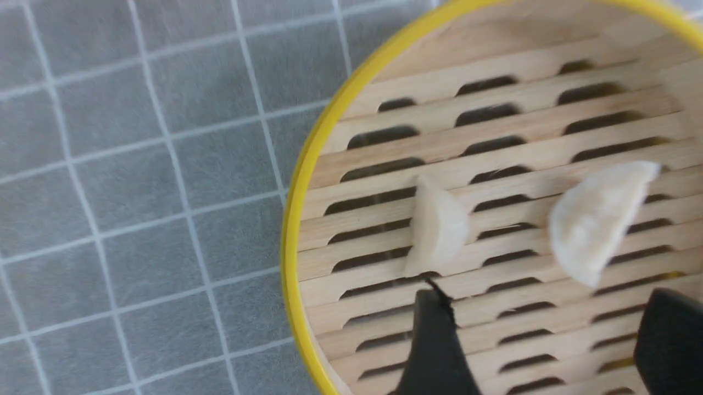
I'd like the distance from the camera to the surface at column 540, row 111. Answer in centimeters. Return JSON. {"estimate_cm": 23.4}
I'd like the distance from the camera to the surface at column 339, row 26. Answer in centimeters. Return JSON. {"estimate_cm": 24.7}
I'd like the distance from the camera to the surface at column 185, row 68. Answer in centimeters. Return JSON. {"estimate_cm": 24.5}
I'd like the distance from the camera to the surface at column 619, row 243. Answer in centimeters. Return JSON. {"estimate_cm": 24.4}
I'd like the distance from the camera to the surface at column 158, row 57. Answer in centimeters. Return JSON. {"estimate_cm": 24.3}
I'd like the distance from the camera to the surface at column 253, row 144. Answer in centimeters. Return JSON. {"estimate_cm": 25.3}
